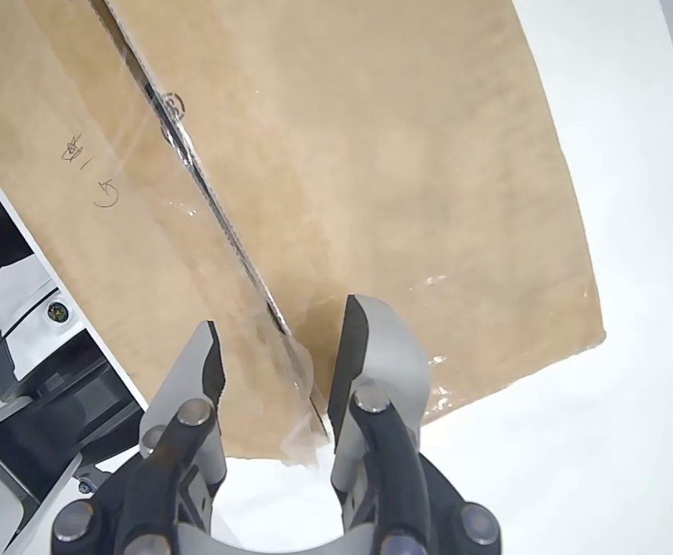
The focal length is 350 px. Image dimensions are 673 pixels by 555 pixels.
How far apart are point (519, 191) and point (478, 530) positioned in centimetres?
11.9

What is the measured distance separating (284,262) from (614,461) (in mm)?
411

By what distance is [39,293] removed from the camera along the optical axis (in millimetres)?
650

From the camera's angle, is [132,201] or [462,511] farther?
[132,201]

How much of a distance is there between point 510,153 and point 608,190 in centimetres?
21.0

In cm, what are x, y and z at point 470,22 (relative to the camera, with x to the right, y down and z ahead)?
(4.5, -8.6, 12.4)

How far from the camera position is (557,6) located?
0.255 meters

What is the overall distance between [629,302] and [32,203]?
437mm

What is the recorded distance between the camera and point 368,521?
0.065 meters

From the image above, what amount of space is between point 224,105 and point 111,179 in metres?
0.067

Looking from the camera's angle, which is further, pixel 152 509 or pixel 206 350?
pixel 206 350

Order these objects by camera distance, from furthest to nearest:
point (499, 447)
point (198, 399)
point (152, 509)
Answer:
point (499, 447)
point (198, 399)
point (152, 509)

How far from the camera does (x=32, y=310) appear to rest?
59.8 centimetres

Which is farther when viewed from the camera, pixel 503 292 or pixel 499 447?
pixel 499 447

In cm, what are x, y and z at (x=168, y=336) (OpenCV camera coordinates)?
(-9.2, 3.4, 17.6)

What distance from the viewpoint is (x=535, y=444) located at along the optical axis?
1.169 feet

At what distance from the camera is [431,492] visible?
71 mm

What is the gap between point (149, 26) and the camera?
0.123 meters

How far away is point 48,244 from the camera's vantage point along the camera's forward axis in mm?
170

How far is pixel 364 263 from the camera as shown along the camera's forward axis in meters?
0.151

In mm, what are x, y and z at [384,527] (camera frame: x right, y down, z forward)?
(9, 45, 59)

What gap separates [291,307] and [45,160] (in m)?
0.141

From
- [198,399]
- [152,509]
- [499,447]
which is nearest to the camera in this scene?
[152,509]
